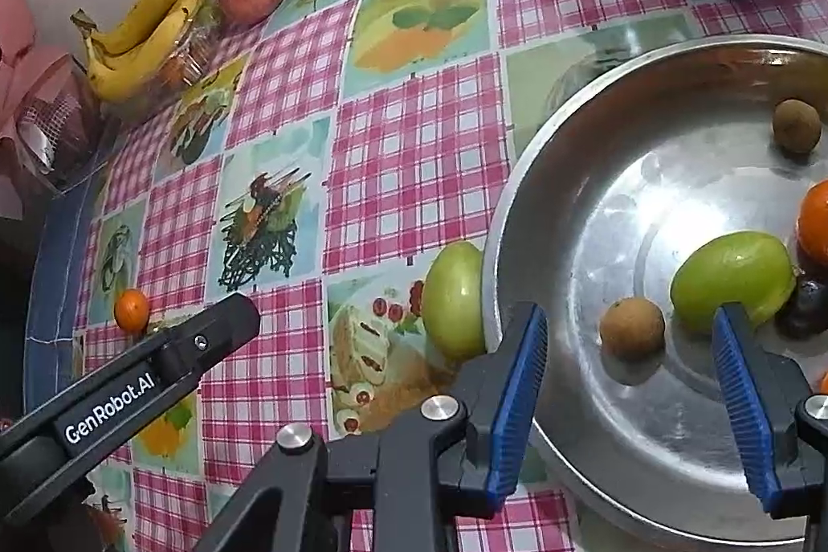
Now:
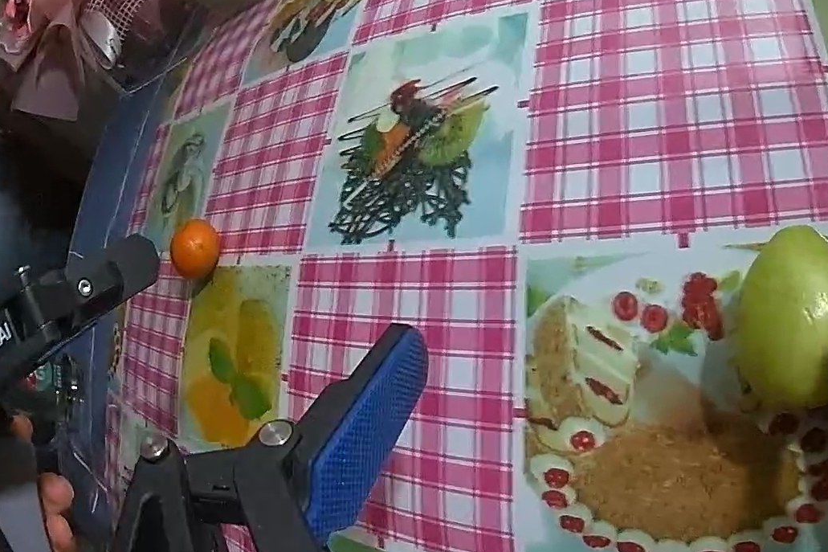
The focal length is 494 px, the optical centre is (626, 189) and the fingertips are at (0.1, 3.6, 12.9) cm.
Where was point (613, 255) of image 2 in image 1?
[371, 276]
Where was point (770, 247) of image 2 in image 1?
[440, 257]
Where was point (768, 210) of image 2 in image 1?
[460, 234]
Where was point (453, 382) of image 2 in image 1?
[292, 371]
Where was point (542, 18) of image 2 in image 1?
[337, 120]
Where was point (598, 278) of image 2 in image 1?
[364, 292]
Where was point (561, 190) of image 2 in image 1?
[344, 238]
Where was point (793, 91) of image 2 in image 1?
[483, 148]
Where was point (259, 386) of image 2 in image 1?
[184, 404]
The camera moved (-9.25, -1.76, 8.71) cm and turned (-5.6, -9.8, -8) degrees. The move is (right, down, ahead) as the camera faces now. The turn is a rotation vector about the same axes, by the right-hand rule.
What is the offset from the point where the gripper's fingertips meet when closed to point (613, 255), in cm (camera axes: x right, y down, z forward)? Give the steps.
In image 1: (371, 276)
Lens distortion: too large to triangulate
Depth by eye ≈ 17.3 cm
Right of the camera = (x - centre x) · depth / focal length = (613 - 626) · 17.3 / 494 = -0.5 cm
Down from the camera = (y - centre y) · depth / focal length = (255 - 189) · 17.3 / 494 = 2.3 cm
From the fingertips = (right, down, depth) - fingertips = (-0.5, 2.3, 17.3) - (0.1, 3.6, 12.9) = (-0.6, -1.3, 4.4) cm
Between the fingers? no
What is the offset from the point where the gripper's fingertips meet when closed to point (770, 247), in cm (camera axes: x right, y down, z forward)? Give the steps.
In image 1: (440, 257)
Lens distortion: too large to triangulate
Depth by eye ≈ 13.7 cm
Right of the camera = (x - centre x) · depth / focal length = (770 - 626) · 13.7 / 494 = 4.0 cm
Down from the camera = (y - centre y) · depth / focal length = (247 - 189) · 13.7 / 494 = 1.6 cm
From the fingertips = (right, down, depth) - fingertips = (4.0, 1.6, 13.7) - (0.1, 3.6, 12.9) = (3.9, -2.0, 0.8) cm
Between the fingers? maybe
